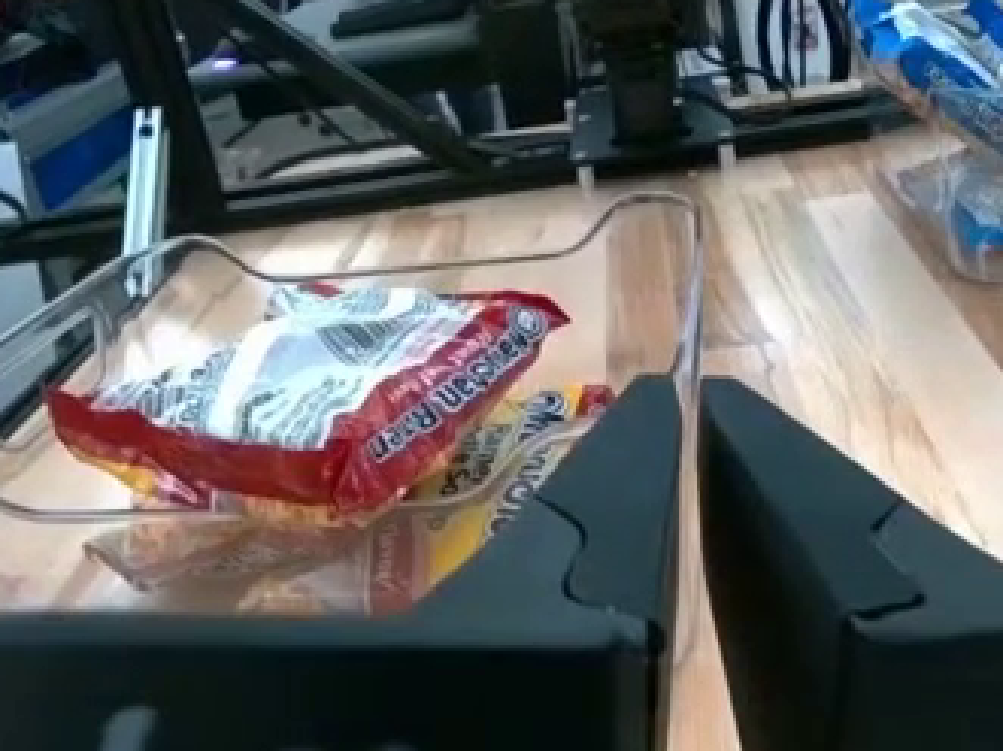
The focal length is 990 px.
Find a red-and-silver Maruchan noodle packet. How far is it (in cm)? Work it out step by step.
Location: (289, 428)
Endpoints: (49, 404), (489, 404)
Span in pixels = 489 - 49 = 440 px
True span ≈ 12.0 cm
Distance from the camera = focal length · true span / span in pixels = 990 · 12.0 / 440 = 27.0 cm
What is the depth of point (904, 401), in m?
0.413
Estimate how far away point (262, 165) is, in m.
0.822
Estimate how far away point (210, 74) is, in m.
0.721
